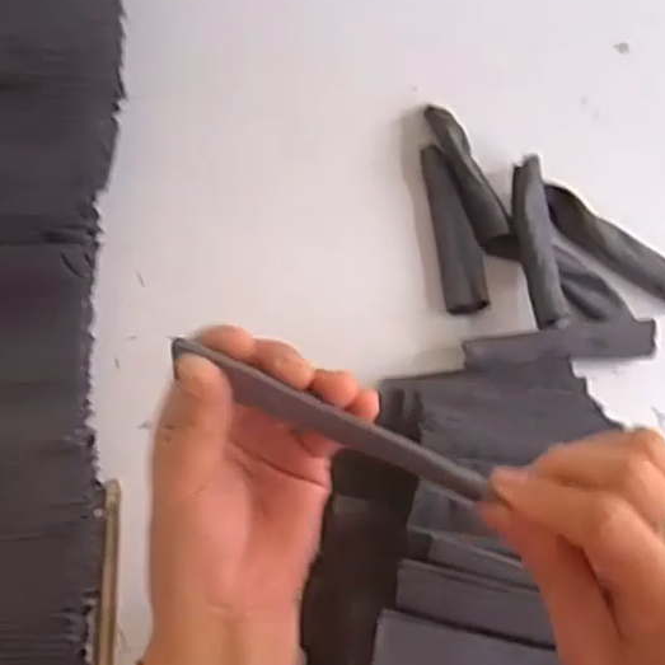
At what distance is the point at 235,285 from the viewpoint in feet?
2.337

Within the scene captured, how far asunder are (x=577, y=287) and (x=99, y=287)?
0.396 meters

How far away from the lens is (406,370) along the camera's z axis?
0.666m

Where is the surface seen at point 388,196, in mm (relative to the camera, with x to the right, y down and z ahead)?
(49, -120, 728)

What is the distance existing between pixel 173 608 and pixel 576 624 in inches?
6.12

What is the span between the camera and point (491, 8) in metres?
0.807

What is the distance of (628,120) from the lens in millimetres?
760

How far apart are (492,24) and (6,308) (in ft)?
1.697

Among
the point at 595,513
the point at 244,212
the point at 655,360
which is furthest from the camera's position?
the point at 244,212

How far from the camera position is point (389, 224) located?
2.363 ft

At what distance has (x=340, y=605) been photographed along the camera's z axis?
1.783 feet

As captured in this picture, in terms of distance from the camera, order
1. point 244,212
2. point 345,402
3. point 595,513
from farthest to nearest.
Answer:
point 244,212 > point 345,402 > point 595,513

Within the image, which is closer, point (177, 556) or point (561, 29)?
point (177, 556)

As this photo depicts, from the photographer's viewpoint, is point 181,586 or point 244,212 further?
point 244,212

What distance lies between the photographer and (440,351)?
67.1 centimetres

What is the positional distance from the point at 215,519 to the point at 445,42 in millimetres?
594

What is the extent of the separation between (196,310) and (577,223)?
0.327 meters

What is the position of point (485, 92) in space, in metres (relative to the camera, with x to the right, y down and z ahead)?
(0.141, -0.222, 0.756)

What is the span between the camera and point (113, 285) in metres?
0.706

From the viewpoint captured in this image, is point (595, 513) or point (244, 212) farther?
point (244, 212)

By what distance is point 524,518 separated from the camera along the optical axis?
30.0cm

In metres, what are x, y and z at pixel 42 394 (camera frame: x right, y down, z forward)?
(-0.221, 0.047, 0.639)

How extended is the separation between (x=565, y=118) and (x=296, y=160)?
0.814 feet
